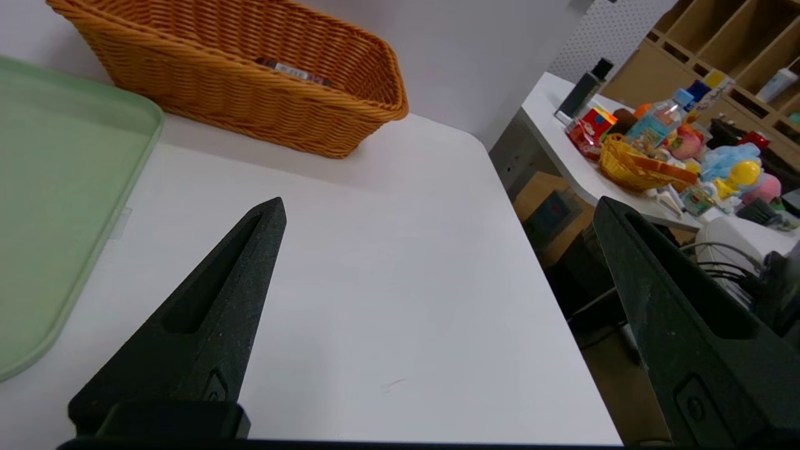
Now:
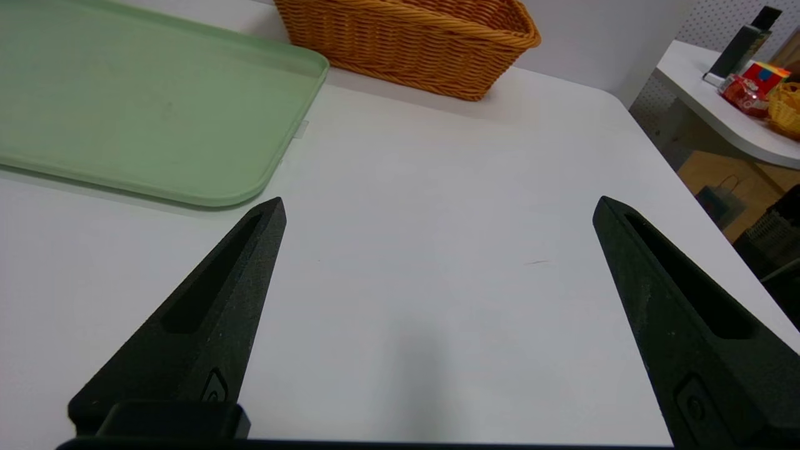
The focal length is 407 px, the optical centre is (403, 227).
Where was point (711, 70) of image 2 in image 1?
[560, 108]
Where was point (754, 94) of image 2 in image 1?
[591, 139]
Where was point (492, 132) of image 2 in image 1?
[358, 201]
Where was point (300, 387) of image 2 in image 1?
out of view
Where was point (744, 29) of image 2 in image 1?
[586, 75]
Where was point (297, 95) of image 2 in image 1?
[119, 165]
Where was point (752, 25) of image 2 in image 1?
[592, 73]
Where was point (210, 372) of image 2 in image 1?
on the gripper
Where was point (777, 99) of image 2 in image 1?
[607, 149]
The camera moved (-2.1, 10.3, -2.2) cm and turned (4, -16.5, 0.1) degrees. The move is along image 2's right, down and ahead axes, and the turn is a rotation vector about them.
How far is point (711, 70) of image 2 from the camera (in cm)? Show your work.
Match in image 1: (560, 108)
Lens distortion: small
With the camera's turn undone = (560, 108) rotated by (-4, 16.5, -0.1) degrees = (711, 120)
Parallax in y = 120 - 70 = 50 px
Pixels from centre = 120 - 227 = -107 px
Depth = (focal length × move down - pixels from centre × move ahead) / parallax = (407 × 10.3 - (-107) × (-2.2)) / 50 = (4192.1 - 235.4) / 50 = 3956.7 / 50 = 79.1 cm
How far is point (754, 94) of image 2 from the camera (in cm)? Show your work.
Match in image 1: (591, 139)
Lens distortion: small
With the camera's turn undone = (591, 139) rotated by (-4, 16.5, -0.1) degrees = (756, 153)
Parallax in y = 153 - 94 = 59 px
Pixels from centre = 153 - 227 = -74 px
Depth = (focal length × move down - pixels from centre × move ahead) / parallax = (407 × 10.3 - (-74) × (-2.2)) / 59 = (4192.1 - 162.8) / 59 = 4029.3 / 59 = 68.3 cm
